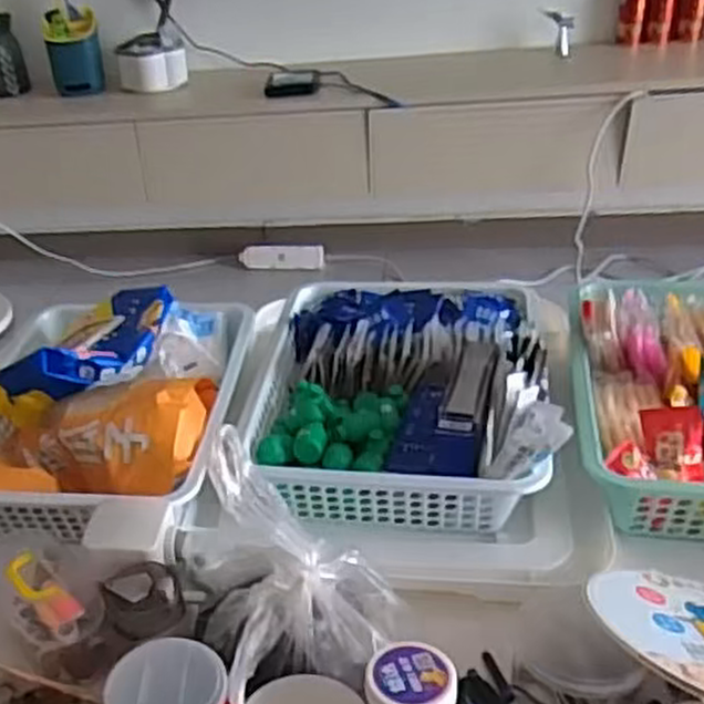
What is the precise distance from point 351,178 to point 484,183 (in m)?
0.286

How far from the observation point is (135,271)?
208.1cm

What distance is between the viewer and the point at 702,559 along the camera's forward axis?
0.727 metres

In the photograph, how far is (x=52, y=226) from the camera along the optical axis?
76.06 inches

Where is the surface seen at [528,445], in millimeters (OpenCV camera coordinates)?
(126, 70, 659)

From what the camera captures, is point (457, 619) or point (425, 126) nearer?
point (457, 619)

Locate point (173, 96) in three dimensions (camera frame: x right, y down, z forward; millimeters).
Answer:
(-389, -540, 1901)

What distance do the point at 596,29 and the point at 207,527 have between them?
1577 mm

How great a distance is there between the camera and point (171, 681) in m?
0.512

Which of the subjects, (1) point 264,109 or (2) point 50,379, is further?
(1) point 264,109

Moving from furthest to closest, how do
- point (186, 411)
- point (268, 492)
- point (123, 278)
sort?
1. point (123, 278)
2. point (186, 411)
3. point (268, 492)

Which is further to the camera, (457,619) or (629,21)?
(629,21)

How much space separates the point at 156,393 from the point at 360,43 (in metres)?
1.457

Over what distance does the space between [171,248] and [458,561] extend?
1.593m

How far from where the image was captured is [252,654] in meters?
0.549

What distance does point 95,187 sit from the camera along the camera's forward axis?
73.79 inches

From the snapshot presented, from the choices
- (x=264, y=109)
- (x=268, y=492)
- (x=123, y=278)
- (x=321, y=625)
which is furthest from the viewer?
(x=123, y=278)

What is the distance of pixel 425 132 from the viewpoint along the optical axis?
1.868 meters

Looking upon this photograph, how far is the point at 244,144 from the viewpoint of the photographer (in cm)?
187.3

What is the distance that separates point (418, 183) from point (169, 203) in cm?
53.2

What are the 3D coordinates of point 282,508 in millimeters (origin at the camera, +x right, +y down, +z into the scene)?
(-51, 113, 622)

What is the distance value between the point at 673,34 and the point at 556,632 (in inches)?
65.78

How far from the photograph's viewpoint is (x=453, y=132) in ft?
6.175
